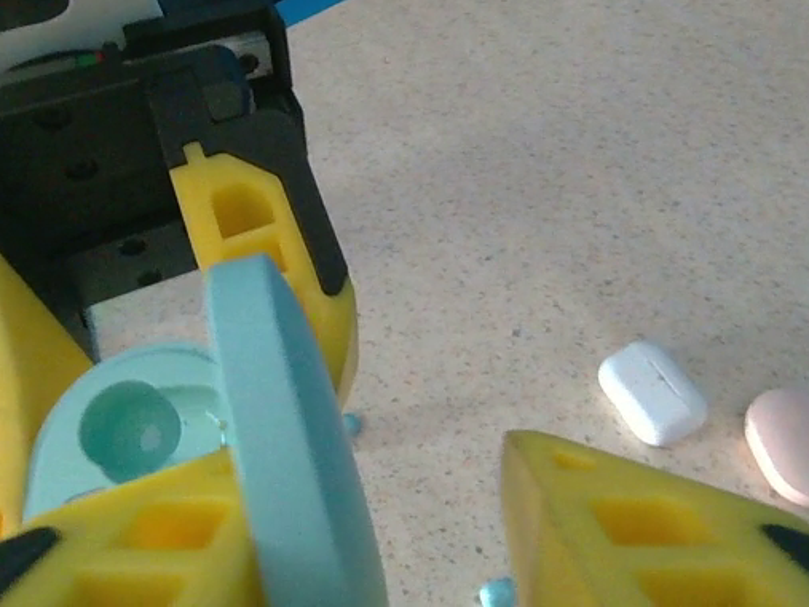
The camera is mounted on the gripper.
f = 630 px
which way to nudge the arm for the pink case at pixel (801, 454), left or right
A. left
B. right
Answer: B
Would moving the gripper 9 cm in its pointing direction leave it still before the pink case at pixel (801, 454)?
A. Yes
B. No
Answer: A
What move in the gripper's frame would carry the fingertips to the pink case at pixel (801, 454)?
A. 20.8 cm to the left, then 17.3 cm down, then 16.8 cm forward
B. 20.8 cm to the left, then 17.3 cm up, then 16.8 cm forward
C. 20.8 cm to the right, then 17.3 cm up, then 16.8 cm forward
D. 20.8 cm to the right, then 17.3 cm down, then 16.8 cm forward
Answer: D
